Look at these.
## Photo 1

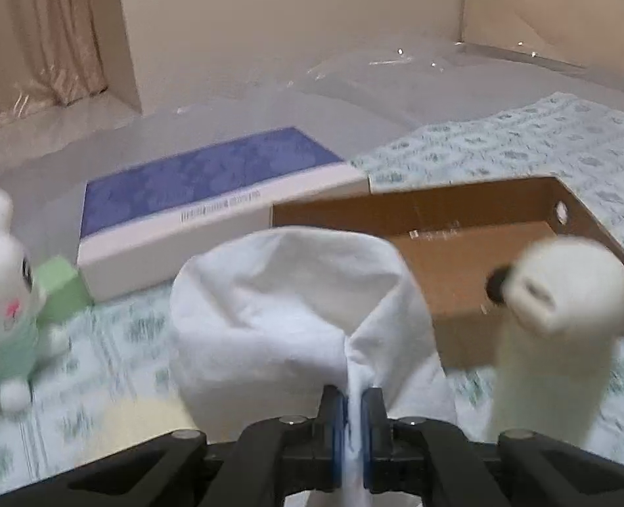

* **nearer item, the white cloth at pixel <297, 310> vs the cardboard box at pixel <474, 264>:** the white cloth
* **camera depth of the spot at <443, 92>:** 108.4 centimeters
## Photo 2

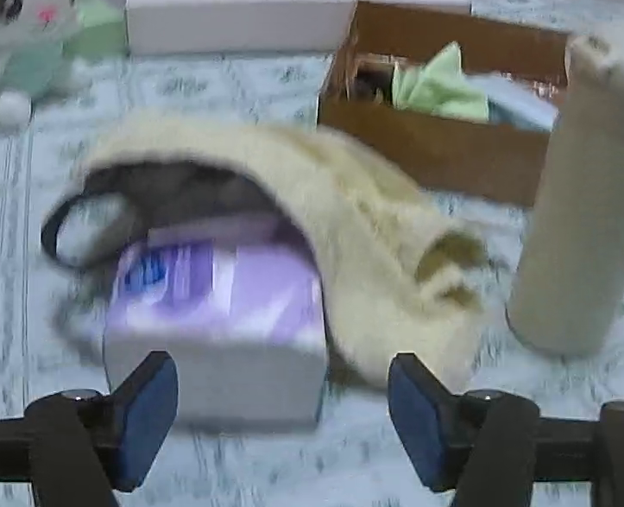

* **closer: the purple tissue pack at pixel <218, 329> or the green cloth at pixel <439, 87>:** the purple tissue pack
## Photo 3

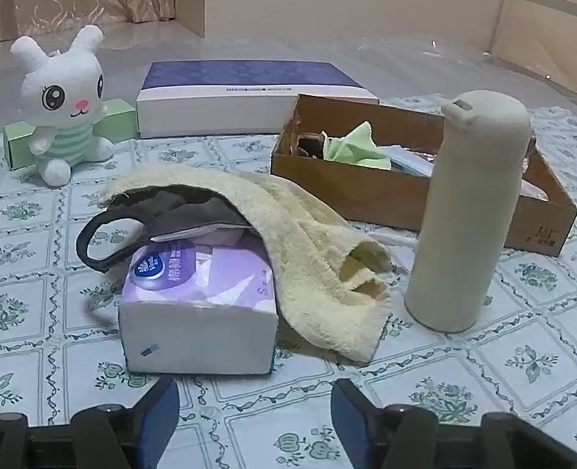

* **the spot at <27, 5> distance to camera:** 159.8 centimeters
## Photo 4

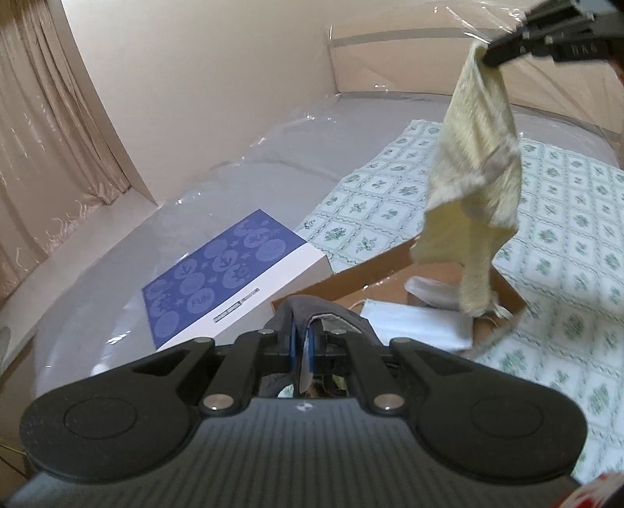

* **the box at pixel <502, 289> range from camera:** 35.7 centimeters
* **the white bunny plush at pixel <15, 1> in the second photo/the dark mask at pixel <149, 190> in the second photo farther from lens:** the white bunny plush
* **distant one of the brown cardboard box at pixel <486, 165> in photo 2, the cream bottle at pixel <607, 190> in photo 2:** the brown cardboard box
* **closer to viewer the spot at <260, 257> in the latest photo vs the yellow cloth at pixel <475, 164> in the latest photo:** the yellow cloth at pixel <475, 164> in the latest photo
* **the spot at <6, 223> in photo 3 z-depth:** 41.8 centimeters
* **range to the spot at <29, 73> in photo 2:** 49.3 centimeters
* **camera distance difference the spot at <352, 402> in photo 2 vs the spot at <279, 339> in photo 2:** 5.2 centimeters
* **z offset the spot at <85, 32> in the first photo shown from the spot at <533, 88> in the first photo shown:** 48.6 centimeters
